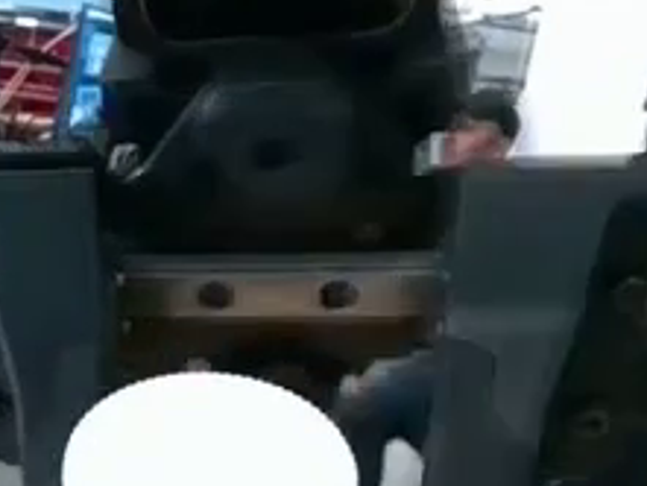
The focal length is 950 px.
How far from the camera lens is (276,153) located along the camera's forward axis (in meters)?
0.16

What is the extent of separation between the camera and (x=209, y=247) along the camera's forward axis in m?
0.16

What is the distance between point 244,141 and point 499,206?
0.04 m

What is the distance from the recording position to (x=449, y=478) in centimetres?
15.9

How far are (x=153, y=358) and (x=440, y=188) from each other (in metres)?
0.06

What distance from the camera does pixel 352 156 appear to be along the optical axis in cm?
15.9

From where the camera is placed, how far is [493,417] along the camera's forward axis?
161 millimetres

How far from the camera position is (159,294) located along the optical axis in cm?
15.5

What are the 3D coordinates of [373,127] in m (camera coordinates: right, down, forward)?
(0.007, -0.018, 0.160)

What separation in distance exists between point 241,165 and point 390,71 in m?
0.03

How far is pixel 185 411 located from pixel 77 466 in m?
0.01

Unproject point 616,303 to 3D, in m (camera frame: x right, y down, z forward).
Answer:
(0.047, 0.010, 0.168)

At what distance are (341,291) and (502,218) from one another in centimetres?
2.8

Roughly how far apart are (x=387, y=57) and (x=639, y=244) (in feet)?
0.17

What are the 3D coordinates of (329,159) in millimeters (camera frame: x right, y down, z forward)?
(0, -13, 158)

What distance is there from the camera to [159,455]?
0.276 feet

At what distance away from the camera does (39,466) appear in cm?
14.4

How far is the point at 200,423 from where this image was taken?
0.09 meters
